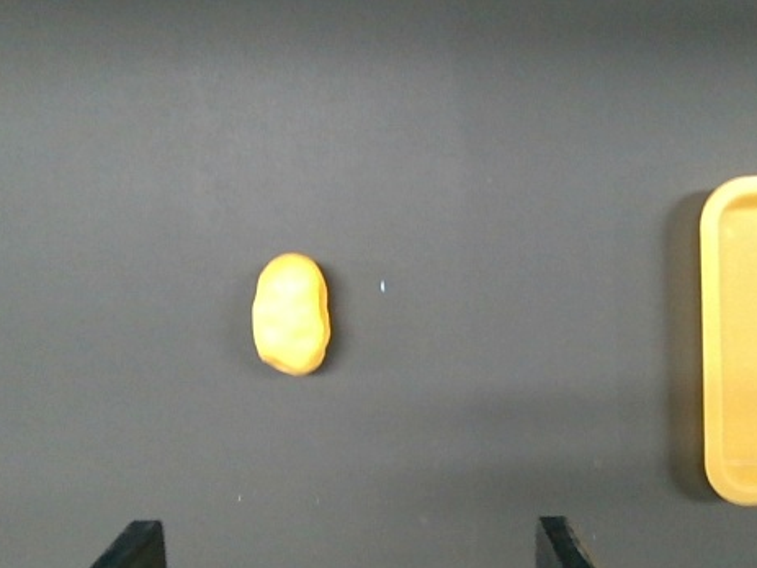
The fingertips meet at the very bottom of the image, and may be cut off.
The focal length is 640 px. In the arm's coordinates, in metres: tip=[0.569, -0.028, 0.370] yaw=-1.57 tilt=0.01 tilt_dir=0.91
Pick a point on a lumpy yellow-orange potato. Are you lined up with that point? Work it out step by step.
Lumpy yellow-orange potato: pixel (291, 303)
Where the gripper would land: (386, 359)
Gap right in the picture ~ -0.069 m
Gap up in the picture ~ 0.050 m
Picture right, in the arm's axes = (cos(yaw), sin(yaw)) = (cos(-1.57), sin(-1.57)) = (0.001, -1.000)
Picture up, in the arm's axes = (-sin(yaw), cos(yaw)) = (1.000, 0.001)
Move = gap right * picture right + gap up * picture up = -0.069 * (0.001, -1.000) + 0.050 * (1.000, 0.001) = (0.050, 0.069) m
Target = tip + move = (0.569, -0.028) + (0.050, 0.069) = (0.619, 0.041) m
Length of the move = sqrt(0.050**2 + 0.069**2) = 0.085 m
Lined up (within 0.02 m)? 0.085 >= 0.02, so no
